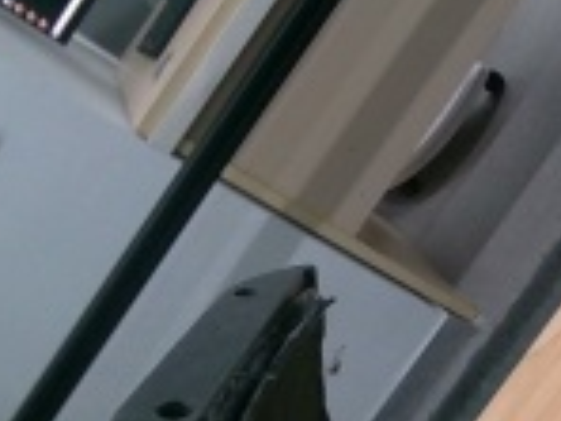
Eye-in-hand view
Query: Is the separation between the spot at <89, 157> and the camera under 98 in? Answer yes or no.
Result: Yes
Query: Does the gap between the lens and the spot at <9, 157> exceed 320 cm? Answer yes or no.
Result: No
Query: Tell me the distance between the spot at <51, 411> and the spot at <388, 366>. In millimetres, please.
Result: Approximately 661 mm
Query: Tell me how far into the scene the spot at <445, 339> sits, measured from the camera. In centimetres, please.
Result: Approximately 157.7 cm
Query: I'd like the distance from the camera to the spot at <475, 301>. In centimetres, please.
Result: Approximately 163.3 cm
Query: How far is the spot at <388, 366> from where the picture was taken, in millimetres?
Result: Approximately 1574 mm
